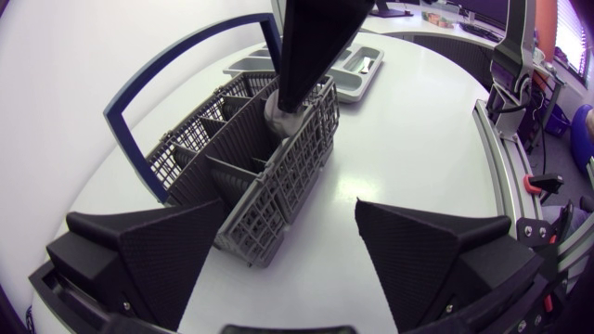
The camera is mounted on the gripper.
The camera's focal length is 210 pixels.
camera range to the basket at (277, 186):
180 millimeters
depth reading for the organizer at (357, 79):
409 millimeters
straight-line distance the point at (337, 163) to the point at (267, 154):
102 millimeters
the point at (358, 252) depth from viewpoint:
206 millimeters
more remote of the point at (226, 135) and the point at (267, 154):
the point at (267, 154)
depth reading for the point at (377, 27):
826 millimeters
